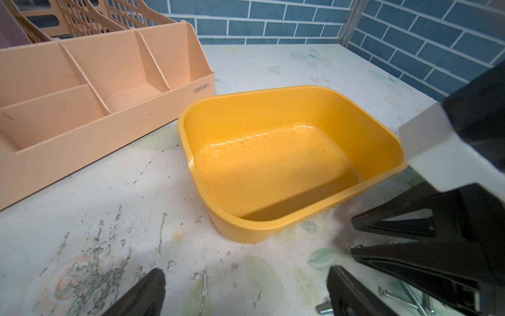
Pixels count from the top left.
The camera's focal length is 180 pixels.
Input: How far left or right of the fingertips is the yellow box at [286, 150]?
(1) left 5.9 cm
(2) right 5.9 cm
Output: 2
Input: How far to go forward till I'm level with the yellow box at [286, 150]?
(1) 8.9 cm
(2) 4.3 cm
(3) 18.5 cm
(4) 38.2 cm
Output: 3
